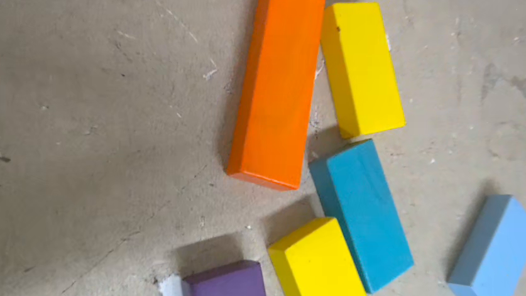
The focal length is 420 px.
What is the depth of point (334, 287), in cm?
17.7
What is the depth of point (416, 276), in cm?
21.7
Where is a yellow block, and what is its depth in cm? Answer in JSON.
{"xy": [312, 258], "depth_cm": 17.5}
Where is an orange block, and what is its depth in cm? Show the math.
Location: (282, 57)
Edges: (246, 73), (312, 85)
Apparent size = √((312 - 246)² + (85 - 73)²) = 67 px
True size ≈ 3.0 cm
Distance from the camera = focal length × true size / apparent size = 420 × 3.0 / 67 = 18.8 cm
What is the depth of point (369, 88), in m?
0.20
